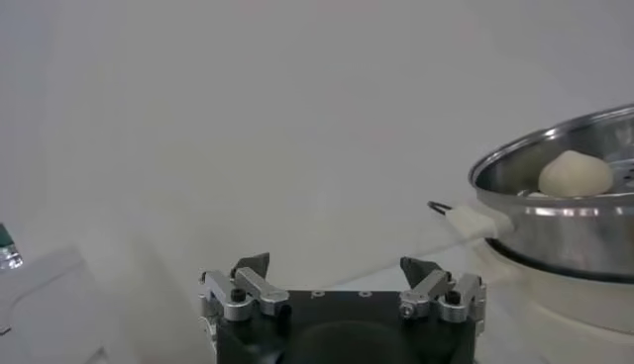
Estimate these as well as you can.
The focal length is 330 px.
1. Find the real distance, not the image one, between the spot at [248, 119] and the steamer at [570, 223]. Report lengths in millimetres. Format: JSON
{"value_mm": 531}
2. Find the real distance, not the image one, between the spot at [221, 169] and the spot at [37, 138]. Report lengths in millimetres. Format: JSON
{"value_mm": 367}
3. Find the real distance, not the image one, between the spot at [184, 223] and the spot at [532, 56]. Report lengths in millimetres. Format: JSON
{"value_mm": 750}
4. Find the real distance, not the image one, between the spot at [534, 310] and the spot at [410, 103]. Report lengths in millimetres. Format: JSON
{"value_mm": 414}
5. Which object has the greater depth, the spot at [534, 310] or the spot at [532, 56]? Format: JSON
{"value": "spot at [532, 56]"}
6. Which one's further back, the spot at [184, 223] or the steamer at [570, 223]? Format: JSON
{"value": "spot at [184, 223]"}
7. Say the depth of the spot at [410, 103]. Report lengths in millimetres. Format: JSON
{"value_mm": 627}
